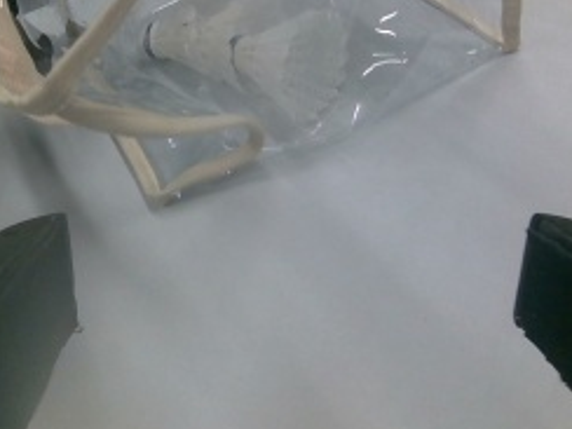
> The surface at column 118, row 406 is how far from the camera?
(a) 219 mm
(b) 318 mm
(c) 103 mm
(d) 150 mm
a
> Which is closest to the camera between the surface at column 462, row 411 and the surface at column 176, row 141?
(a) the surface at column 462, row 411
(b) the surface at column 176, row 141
a
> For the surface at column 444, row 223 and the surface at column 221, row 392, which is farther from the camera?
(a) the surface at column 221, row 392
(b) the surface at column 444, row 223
b
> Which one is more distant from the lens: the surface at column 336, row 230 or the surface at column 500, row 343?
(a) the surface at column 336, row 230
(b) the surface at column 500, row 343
a
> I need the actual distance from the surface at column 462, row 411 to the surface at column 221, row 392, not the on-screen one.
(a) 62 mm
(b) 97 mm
b
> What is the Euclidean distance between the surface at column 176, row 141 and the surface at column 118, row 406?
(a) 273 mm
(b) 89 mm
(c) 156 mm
c
